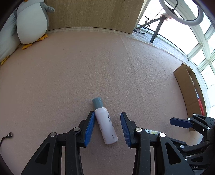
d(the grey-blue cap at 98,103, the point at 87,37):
0.208 m.
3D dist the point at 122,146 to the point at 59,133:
0.102 m.
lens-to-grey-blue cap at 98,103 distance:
0.120 m.
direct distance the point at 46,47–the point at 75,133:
0.239 m.
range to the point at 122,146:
0.113 m.
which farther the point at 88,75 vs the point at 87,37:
The point at 87,37.
